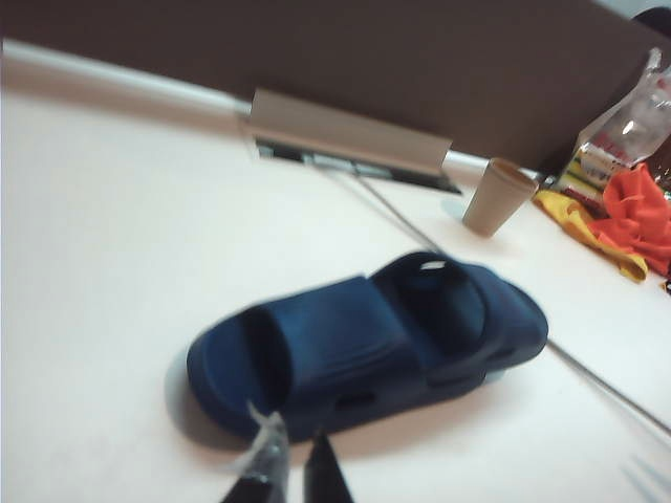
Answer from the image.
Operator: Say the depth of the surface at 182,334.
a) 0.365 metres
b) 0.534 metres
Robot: a
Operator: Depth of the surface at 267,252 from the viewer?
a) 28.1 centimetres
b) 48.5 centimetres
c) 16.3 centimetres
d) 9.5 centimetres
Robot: b
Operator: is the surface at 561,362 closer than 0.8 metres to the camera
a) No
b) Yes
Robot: b
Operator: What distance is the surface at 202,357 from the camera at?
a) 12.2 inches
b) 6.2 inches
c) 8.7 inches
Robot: a
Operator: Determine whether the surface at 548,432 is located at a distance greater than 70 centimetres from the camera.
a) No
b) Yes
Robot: a
